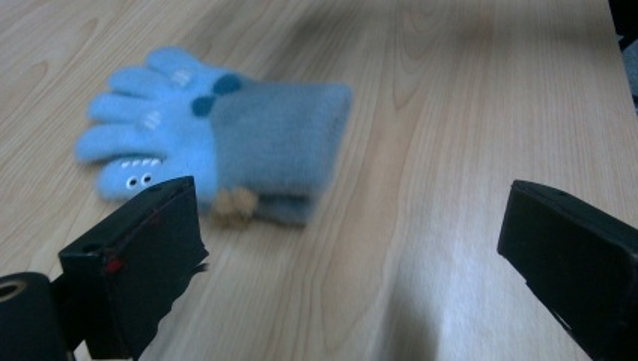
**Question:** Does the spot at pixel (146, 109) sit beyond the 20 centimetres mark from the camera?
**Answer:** no

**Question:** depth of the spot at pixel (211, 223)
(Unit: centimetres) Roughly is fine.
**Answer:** The spot at pixel (211, 223) sits about 15 centimetres away.

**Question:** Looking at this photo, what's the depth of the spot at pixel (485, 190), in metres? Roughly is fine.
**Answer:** 0.15 metres.

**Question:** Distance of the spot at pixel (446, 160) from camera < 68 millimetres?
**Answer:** no

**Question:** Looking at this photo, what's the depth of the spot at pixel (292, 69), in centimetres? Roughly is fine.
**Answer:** I'd estimate 20 centimetres.

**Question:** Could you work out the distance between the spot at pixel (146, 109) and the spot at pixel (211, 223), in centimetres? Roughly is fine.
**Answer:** They're about 6 centimetres apart.

